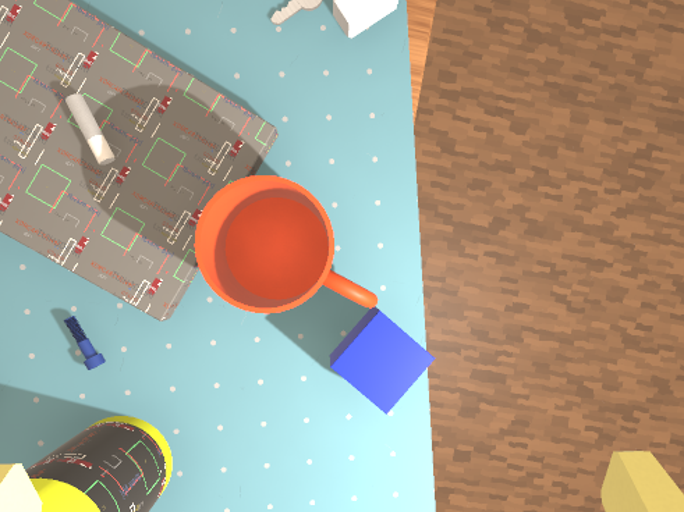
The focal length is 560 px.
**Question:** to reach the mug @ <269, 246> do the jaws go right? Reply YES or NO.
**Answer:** NO.

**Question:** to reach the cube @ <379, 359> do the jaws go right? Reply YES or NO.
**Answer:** YES.

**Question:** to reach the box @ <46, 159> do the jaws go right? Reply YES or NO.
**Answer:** NO.

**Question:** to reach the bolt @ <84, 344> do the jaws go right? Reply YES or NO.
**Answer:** NO.

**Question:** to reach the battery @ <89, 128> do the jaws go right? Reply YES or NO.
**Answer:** NO.

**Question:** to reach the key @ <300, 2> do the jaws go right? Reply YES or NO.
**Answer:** NO.

